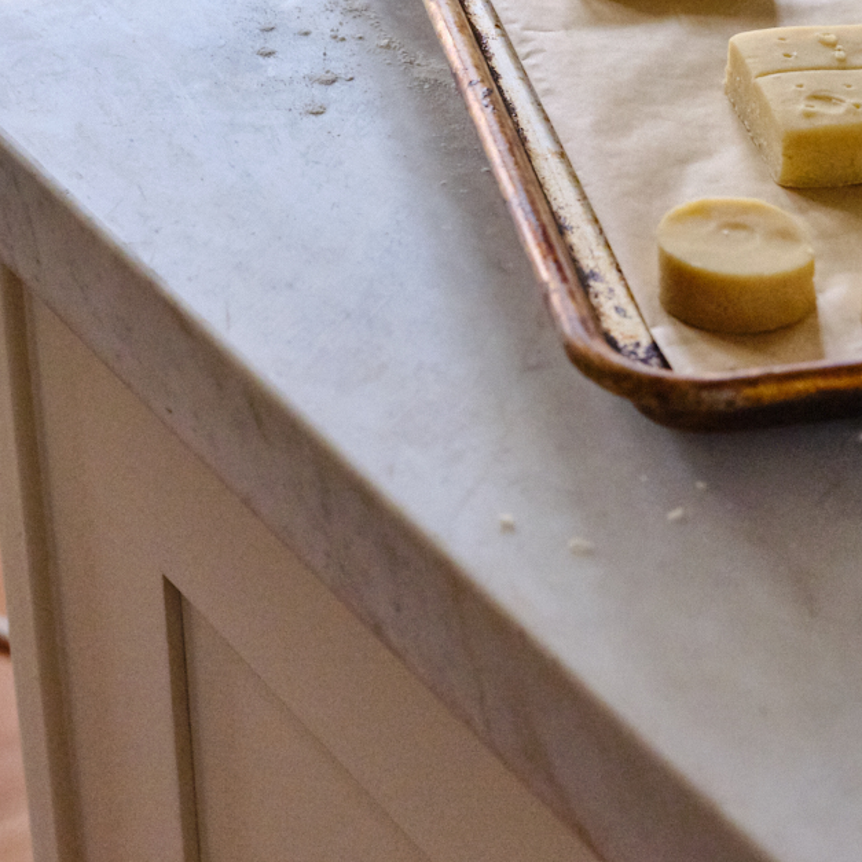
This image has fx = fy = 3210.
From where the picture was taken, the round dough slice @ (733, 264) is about 83.4 centimeters away.
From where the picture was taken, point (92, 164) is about 91.8 centimeters away.
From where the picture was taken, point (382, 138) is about 93.3 centimeters away.
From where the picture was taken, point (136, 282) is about 87.6 centimeters away.
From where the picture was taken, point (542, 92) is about 94.8 centimeters away.
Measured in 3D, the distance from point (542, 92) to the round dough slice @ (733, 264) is 13.4 centimeters.
